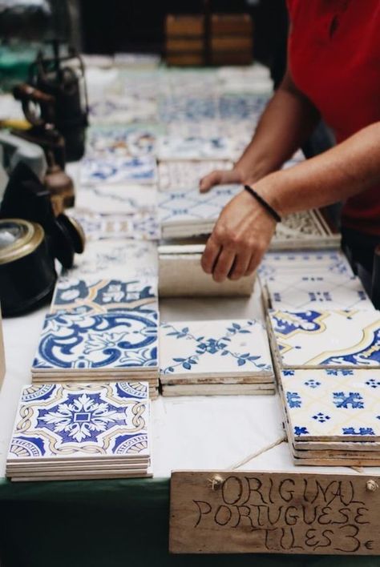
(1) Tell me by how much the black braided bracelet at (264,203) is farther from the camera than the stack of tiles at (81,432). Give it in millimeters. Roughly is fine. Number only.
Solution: 161
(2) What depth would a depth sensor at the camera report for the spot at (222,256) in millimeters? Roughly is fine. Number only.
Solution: 1218
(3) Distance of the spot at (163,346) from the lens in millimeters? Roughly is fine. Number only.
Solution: 1183
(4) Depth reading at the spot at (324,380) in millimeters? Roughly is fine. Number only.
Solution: 1116
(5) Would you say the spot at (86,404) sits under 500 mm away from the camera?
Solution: No.
